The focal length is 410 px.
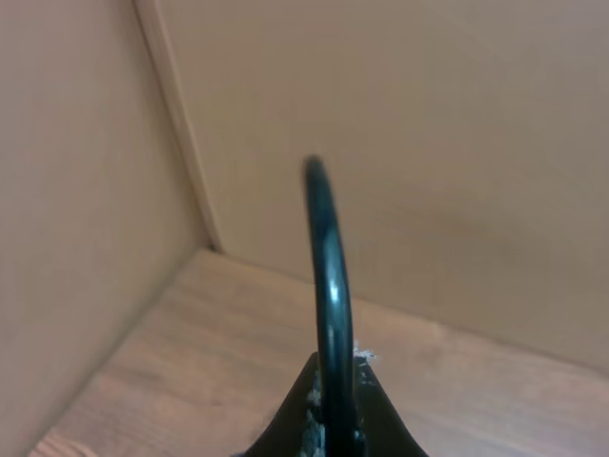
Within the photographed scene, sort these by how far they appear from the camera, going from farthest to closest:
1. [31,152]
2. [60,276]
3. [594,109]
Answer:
[60,276] → [31,152] → [594,109]

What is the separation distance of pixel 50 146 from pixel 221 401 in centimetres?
41.9

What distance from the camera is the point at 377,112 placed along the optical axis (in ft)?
1.60

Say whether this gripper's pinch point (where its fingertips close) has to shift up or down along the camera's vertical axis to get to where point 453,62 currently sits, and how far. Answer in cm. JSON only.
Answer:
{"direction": "up", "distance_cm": 20.4}

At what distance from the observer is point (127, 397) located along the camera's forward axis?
655 millimetres

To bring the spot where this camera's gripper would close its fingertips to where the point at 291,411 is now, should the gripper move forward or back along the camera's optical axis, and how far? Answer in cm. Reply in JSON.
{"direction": "back", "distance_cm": 2.9}

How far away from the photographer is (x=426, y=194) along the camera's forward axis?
53.4 cm

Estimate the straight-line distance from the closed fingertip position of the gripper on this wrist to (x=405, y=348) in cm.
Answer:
62.3

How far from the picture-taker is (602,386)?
597 mm

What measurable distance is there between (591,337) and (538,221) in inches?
9.06

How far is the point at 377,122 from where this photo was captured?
49.6cm

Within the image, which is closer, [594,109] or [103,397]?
[594,109]

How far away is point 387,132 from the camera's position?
0.50m

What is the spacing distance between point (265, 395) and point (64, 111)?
0.47m

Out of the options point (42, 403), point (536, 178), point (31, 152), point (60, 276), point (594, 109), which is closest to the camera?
point (594, 109)

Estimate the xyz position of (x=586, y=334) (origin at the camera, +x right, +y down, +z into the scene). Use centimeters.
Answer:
(41.7, 15.7, 56.7)

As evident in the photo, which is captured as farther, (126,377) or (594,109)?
(126,377)

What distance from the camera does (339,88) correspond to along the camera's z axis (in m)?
0.49

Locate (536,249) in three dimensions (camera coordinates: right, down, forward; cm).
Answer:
(30.4, 2.7, 51.3)

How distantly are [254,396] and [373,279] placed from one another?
0.26m

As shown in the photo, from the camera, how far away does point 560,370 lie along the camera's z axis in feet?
2.04

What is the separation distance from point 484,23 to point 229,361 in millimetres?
592

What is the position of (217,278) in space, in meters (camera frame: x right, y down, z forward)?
(-0.164, 0.096, 0.809)

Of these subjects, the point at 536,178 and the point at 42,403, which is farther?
the point at 42,403

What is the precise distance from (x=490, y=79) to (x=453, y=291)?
1.118 feet

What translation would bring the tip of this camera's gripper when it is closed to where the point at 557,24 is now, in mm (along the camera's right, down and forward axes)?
(219, -218, 252)

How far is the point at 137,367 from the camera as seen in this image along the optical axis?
0.69m
